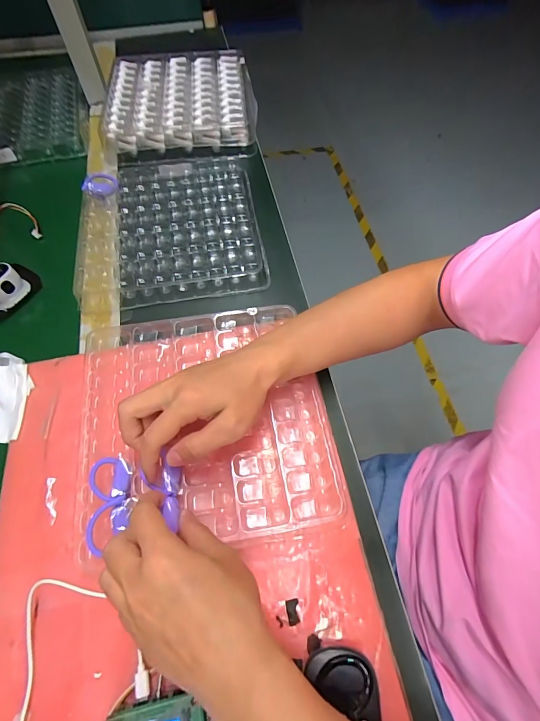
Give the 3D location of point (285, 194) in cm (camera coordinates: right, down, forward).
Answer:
(8.3, -89.0, 191.7)

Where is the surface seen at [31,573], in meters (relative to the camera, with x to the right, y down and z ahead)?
(-0.220, 0.196, 0.330)

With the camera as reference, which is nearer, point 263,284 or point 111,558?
point 111,558

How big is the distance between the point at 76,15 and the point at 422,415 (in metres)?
1.29

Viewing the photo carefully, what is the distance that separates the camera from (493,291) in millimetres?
315

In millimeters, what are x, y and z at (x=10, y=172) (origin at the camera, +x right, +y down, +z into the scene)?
(-444, -321, 612)

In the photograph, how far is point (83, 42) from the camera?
597 mm

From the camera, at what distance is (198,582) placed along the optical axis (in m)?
0.23

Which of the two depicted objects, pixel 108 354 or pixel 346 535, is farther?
pixel 108 354

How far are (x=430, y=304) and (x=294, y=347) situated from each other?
16.4cm

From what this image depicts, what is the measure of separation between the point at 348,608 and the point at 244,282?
38.7 cm

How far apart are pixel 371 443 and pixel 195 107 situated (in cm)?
102.6

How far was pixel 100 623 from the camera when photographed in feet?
1.03

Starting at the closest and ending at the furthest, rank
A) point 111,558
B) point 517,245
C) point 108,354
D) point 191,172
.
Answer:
point 111,558, point 517,245, point 108,354, point 191,172

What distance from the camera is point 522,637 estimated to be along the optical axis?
30.8 cm

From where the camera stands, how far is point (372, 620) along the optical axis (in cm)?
32.0

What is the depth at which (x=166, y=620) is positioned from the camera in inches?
8.80

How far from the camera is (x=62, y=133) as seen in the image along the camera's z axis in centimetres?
61.1

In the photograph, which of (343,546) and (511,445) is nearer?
(511,445)

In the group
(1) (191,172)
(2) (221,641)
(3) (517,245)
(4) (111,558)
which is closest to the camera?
(2) (221,641)

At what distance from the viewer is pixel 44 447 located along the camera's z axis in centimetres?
38.3

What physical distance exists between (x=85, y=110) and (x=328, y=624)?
868 millimetres

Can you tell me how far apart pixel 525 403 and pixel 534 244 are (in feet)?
0.41
